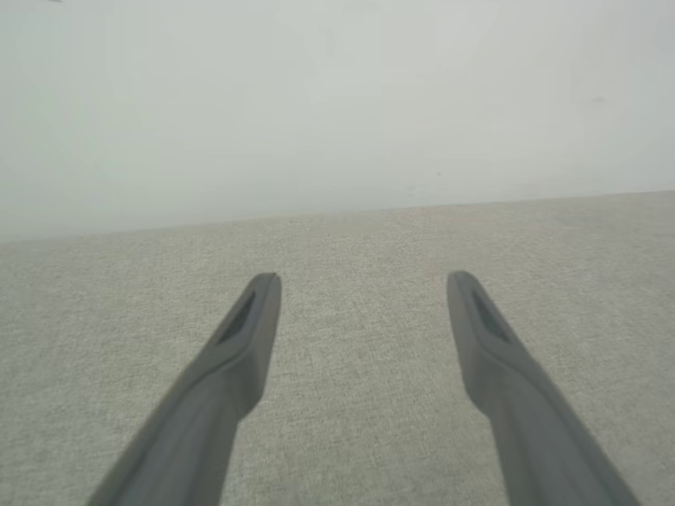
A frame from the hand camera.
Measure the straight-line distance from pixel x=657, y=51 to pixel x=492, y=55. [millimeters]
255 millimeters.
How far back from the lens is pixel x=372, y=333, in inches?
9.7 inches.
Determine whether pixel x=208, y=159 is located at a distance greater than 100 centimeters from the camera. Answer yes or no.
No.
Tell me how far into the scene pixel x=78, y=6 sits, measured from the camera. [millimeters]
408 millimeters.
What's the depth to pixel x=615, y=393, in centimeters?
20.9 centimeters.
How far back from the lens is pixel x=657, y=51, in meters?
0.534 meters.
